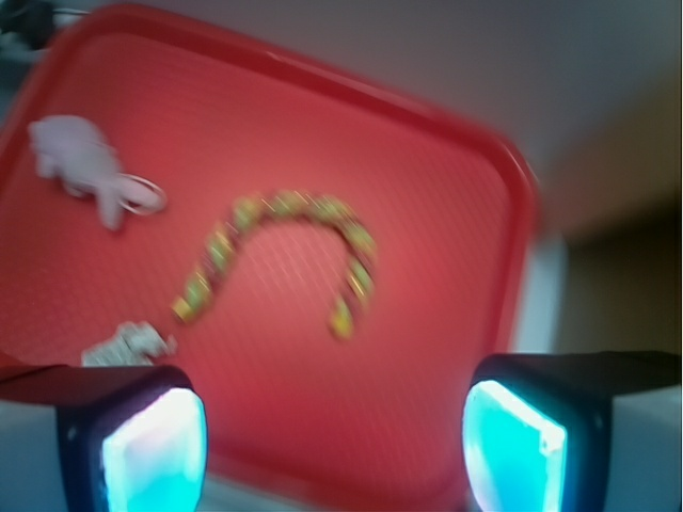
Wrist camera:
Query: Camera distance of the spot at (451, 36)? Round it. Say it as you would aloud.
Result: Twenty-seven centimetres
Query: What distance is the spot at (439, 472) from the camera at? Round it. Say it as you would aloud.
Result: Twenty-seven centimetres
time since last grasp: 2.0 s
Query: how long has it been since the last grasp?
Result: it's been 2.0 s since the last grasp.
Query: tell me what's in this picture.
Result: a red tray holds a curved, twisted yellow, green and red rope-like object and a couple of small pale toy-like items, with two glowing gripper fingers at the bottom.
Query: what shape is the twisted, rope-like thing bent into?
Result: it's bent into an arch, like an upside-down u.
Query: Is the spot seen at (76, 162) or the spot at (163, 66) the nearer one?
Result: The spot seen at (76, 162)
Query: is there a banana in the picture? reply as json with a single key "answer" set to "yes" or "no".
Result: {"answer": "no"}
